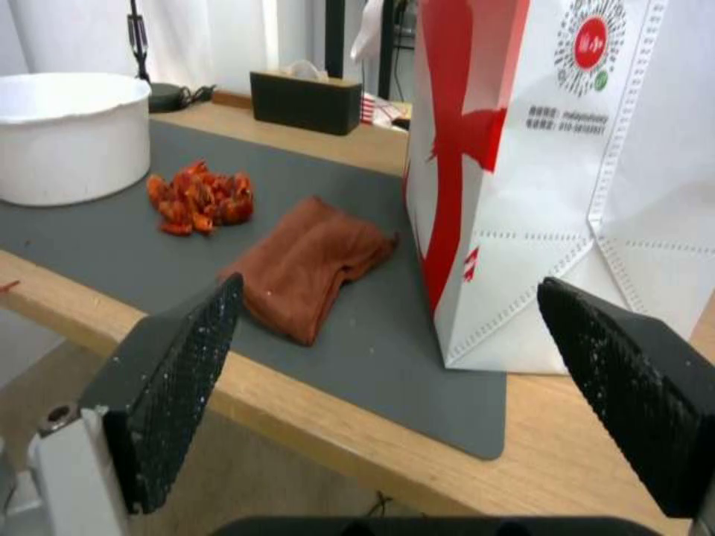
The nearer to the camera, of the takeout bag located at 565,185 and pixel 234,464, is the takeout bag located at 565,185.
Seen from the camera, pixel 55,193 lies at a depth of 46.1 centimetres.
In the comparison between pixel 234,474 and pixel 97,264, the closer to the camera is pixel 97,264.
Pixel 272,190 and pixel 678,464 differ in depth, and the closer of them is pixel 678,464.
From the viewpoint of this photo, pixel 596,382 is 9.9 centimetres away.
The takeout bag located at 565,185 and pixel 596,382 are 18.7 centimetres apart.
